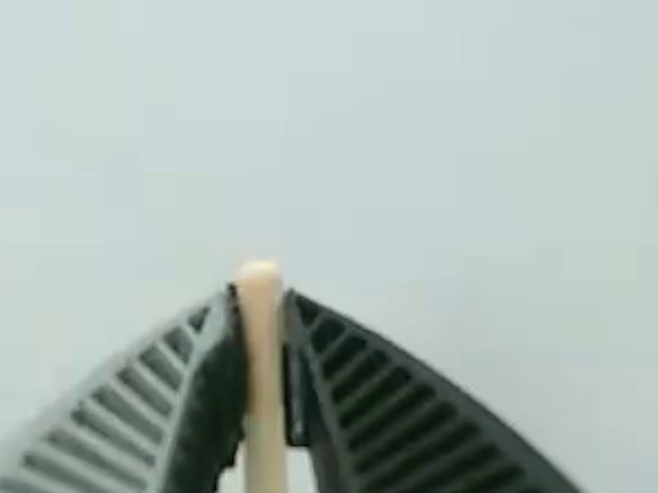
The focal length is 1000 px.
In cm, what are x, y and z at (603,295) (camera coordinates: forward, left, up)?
(44.5, -12.0, -2.1)

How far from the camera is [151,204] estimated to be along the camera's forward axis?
1.522ft

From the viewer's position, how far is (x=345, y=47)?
0.40 metres

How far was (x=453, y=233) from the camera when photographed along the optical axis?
44.1 centimetres

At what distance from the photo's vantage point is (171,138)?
1.442 ft

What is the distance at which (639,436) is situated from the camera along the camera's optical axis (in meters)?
0.49

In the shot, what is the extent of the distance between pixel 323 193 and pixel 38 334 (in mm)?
174

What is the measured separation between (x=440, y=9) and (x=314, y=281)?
0.479ft

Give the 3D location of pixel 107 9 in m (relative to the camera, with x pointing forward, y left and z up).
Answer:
(0.409, 0.092, 0.098)

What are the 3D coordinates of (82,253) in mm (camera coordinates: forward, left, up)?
(488, 119, -3)

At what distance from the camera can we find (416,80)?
405 millimetres

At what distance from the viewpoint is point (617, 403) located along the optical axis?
478 mm

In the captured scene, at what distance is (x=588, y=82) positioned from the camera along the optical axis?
0.39 meters

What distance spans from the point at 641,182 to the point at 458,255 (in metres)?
0.09

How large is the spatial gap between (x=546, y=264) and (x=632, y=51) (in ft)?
0.34

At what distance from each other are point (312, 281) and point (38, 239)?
0.13 meters

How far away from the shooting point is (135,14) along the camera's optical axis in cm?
40.8

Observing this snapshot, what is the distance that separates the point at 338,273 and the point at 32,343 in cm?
16.6
